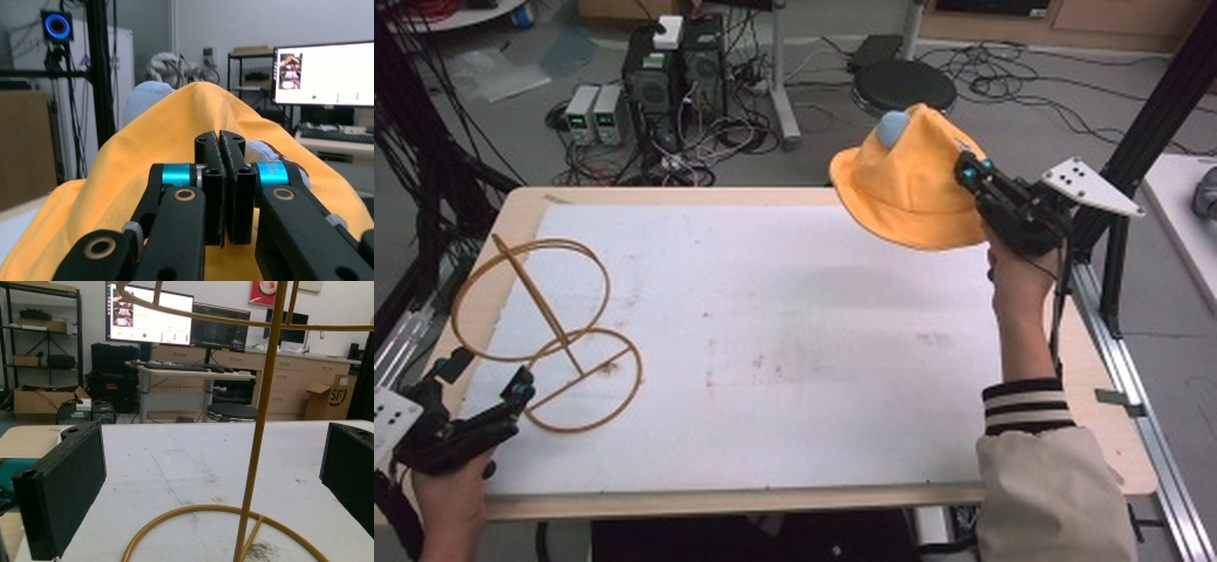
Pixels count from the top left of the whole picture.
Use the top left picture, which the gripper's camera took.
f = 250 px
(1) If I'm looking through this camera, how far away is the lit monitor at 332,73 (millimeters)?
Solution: 1465 mm.
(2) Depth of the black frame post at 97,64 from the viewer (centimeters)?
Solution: 139 cm.
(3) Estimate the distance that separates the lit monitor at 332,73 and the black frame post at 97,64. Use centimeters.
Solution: 134 cm.
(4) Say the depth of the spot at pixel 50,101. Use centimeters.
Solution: 195 cm.
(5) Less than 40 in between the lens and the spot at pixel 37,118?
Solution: No.
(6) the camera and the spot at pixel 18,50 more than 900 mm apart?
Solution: Yes.
